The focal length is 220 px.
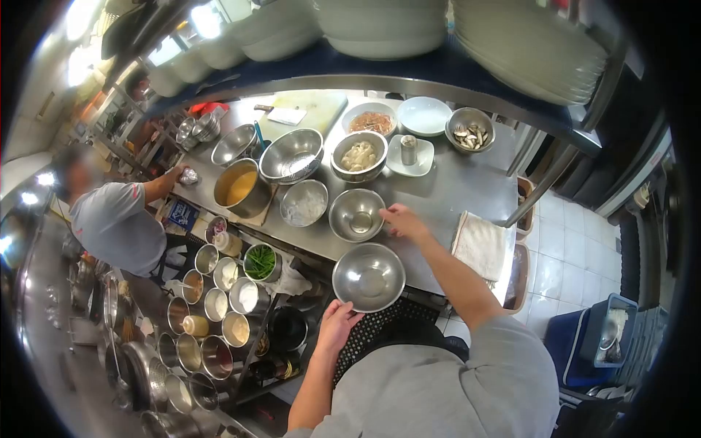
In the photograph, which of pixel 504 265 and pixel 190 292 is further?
pixel 190 292

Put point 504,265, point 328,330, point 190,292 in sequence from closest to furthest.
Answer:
point 328,330, point 504,265, point 190,292

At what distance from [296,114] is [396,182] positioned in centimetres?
54.2

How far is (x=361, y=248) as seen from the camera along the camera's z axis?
1.733ft

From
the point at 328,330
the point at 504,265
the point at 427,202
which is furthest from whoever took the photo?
the point at 427,202

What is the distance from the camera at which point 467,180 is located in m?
0.61

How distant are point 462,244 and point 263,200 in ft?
2.16

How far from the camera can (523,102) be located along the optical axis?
0.34 metres

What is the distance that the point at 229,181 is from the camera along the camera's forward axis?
2.474 feet

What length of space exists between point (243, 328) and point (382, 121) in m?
0.92

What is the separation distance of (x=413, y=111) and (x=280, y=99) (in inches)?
27.52

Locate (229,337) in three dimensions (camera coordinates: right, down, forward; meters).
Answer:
(-0.371, 0.390, 0.611)

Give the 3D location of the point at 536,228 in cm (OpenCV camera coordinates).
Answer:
(150.7, 5.6, 120.5)

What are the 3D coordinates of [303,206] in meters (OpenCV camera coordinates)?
(-0.115, -0.048, 0.718)

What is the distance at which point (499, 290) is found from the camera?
0.48m

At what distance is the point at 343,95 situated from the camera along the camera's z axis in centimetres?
90.3

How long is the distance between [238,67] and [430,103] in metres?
0.66

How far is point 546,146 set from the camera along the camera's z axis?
97.3cm

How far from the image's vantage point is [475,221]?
545mm

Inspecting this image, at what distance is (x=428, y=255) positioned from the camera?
1.444ft

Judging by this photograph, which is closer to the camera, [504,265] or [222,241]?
[504,265]

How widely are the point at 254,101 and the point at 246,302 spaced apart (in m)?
1.13
